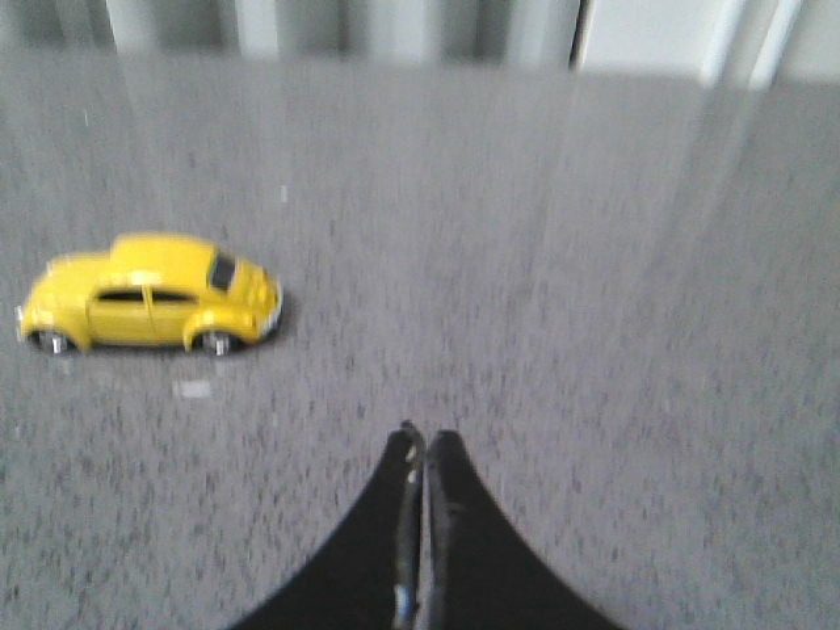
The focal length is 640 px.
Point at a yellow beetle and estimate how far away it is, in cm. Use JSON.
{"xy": [164, 289], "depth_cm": 27.0}
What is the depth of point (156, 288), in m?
0.270
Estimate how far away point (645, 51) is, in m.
0.589
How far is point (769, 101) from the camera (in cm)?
55.7
